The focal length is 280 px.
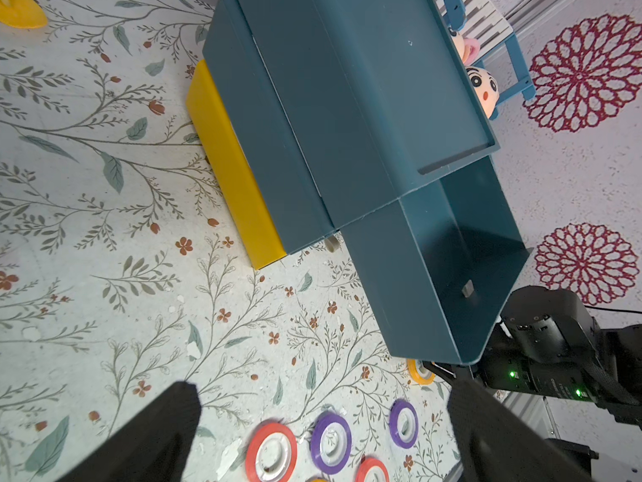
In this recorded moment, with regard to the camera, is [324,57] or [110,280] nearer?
[324,57]

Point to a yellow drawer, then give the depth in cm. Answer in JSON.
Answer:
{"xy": [232, 172], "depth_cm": 29.1}

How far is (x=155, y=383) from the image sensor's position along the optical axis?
0.254m

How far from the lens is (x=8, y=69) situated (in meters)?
0.250

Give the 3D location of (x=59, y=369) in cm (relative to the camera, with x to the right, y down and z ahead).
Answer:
(-19.8, 9.1, 22.4)

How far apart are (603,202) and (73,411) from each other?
34.61 inches

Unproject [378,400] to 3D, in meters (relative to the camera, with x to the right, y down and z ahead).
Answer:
(0.078, 0.202, 0.383)

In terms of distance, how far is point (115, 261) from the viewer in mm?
259

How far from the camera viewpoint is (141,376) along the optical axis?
25.0 cm

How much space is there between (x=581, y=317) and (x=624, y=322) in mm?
483

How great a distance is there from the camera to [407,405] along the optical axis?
403 millimetres

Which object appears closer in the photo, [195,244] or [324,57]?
[324,57]

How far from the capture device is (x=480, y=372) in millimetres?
379

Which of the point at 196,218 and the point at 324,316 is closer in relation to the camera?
the point at 196,218

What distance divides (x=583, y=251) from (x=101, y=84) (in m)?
0.880

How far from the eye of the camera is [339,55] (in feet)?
0.545

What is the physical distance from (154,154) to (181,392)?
284 mm

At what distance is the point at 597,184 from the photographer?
0.575 m
